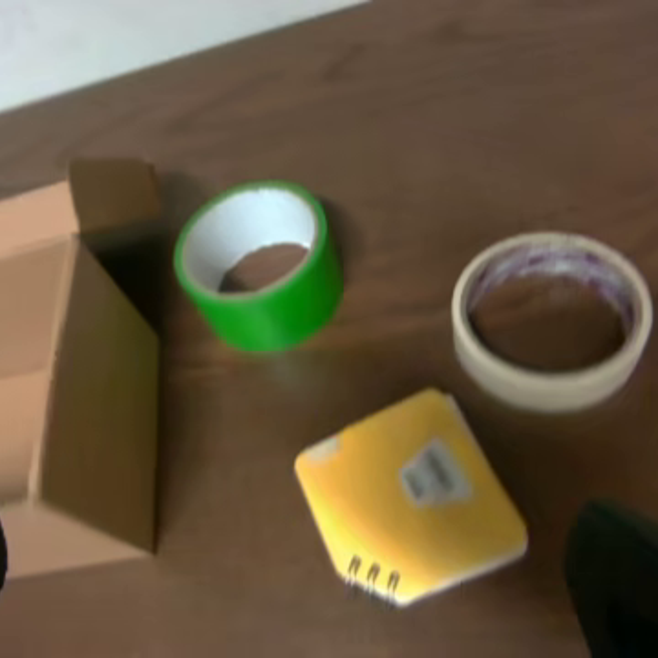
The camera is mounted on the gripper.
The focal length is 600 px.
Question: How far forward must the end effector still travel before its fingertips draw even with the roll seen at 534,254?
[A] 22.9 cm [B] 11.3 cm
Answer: A

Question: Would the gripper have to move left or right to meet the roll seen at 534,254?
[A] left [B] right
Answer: B

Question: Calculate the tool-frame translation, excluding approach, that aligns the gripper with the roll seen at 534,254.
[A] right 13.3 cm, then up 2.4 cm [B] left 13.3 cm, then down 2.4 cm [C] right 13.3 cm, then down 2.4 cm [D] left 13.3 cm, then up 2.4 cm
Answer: C

